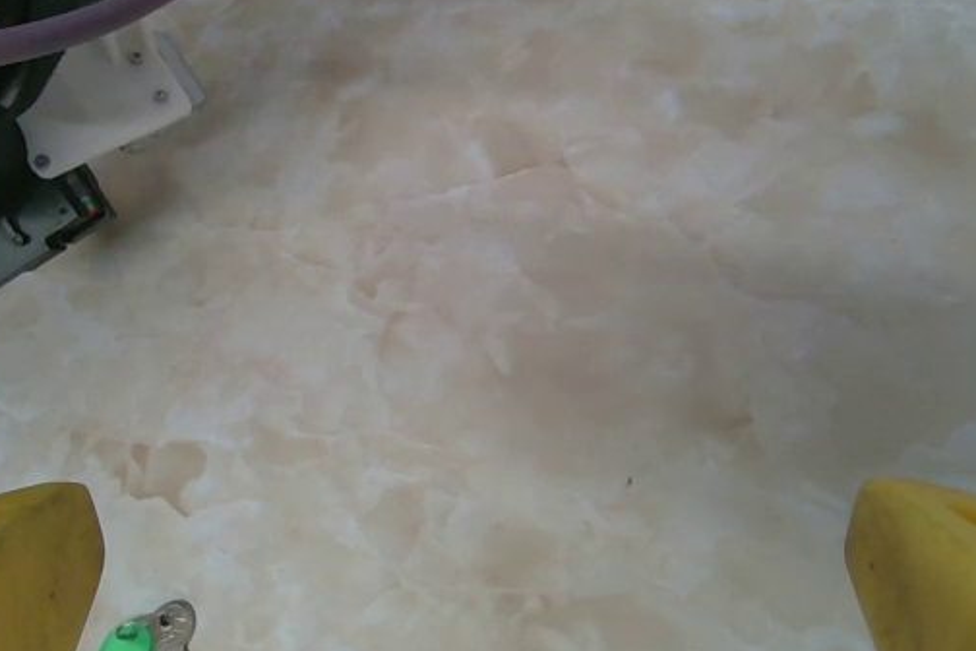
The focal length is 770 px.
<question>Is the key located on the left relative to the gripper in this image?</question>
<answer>Yep</answer>
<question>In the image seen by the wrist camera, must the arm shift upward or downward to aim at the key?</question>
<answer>Down</answer>
